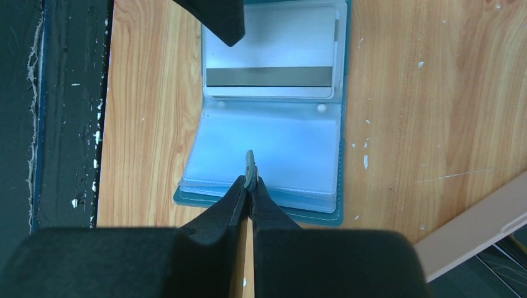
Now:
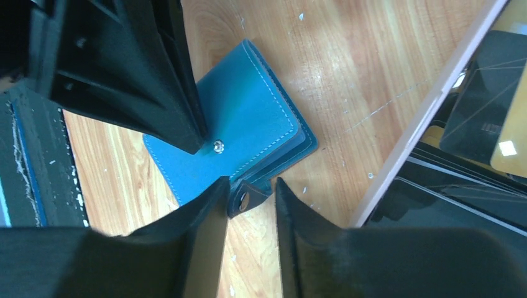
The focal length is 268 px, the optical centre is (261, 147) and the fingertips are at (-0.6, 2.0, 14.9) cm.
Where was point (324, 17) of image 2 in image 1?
[442, 74]
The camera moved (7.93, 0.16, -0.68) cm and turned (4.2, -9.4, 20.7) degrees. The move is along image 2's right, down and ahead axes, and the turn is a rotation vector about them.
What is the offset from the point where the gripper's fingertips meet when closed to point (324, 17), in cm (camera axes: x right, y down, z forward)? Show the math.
Same point in image 1: (442, 74)
Lens distortion: small
Without the rotation = (442, 74) rotated by (-4.2, 9.4, -20.7) degrees = (467, 14)
Disparity in x = 467 - 324 = 143 px
Pixels from centre = 467 - 261 = 206 px
Depth = (focal length * move right - pixels from centre * move ahead) / disparity = (268 * 7.93 - 206 * (-0.68)) / 143 = (2125.24 - (-140.08)) / 143 = 2265.32 / 143 = 15.8 cm
Right of the camera = (x - centre x) * depth / focal length = (324 - 261) * 15.8 / 268 = 3.7 cm
Down from the camera = (y - centre y) * depth / focal length = (17 - 147) * 15.8 / 268 = -7.7 cm
From the fingertips = (right, down, depth) - fingertips = (3.7, -7.7, 15.8) - (-0.6, 2.0, 14.9) = (4.3, -9.7, 0.9) cm
Would closing now pinch that exact spot? no
